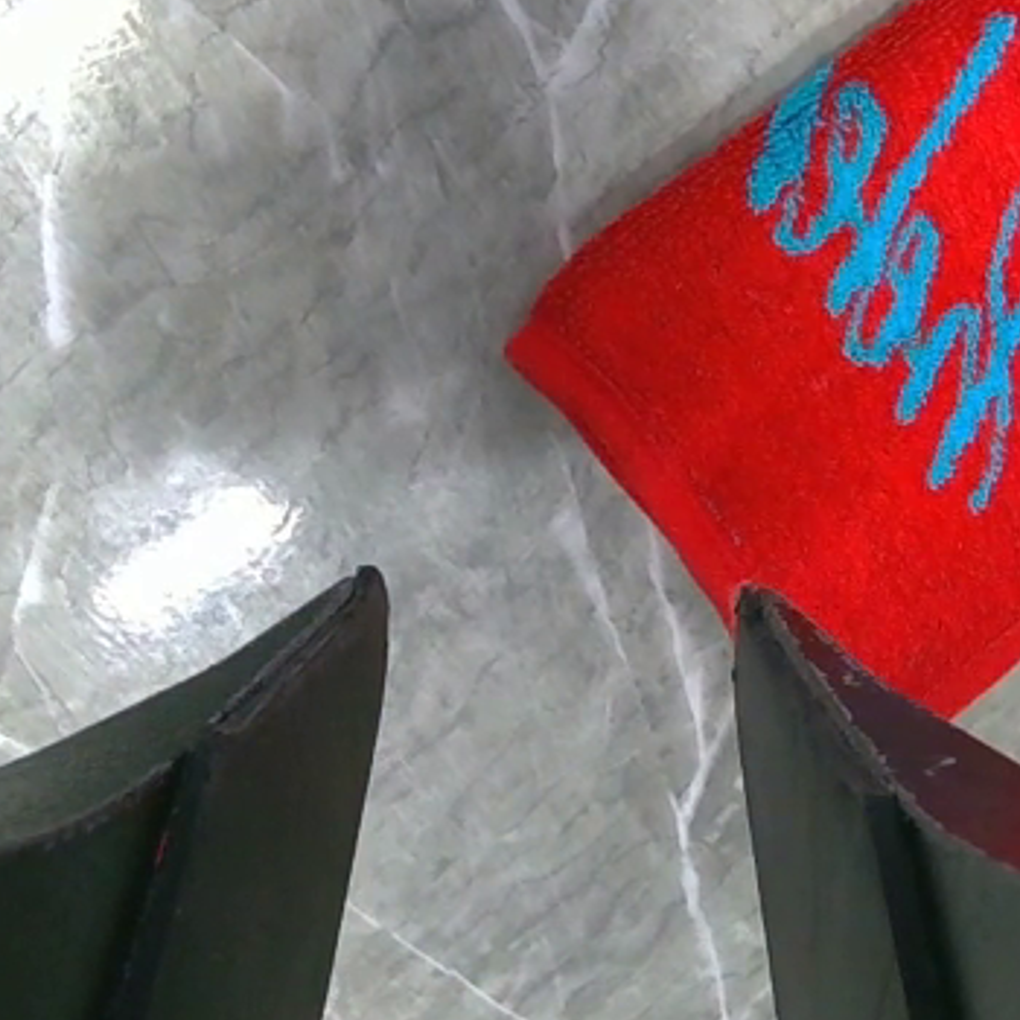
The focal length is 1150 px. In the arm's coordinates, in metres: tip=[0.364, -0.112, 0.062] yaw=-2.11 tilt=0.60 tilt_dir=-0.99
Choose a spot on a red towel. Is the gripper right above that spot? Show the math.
Red towel: at (977, 319)
Going straight down, the gripper lands at: (485, 478)
Offset right in the image ~ 0.088 m
Offset up in the image ~ 0.024 m
Image right, in the arm's axes = (cos(yaw), sin(yaw)) = (cos(-2.11), sin(-2.11)) = (-0.513, -0.858)
Image up, in the arm's axes = (-sin(yaw), cos(yaw)) = (0.858, -0.513)
Move = offset right * image right + offset up * image up = 0.088 * (-0.513, -0.858) + 0.024 * (0.858, -0.513) = (-0.025, -0.088) m
Goal = tip + move = (0.364, -0.112) + (-0.025, -0.088) = (0.339, -0.200) m
Distance to move = sqrt((-0.025)**2 + (-0.088)**2) = 0.091 m
Lined up (within 0.02 m)? 0.091 >= 0.02, so no
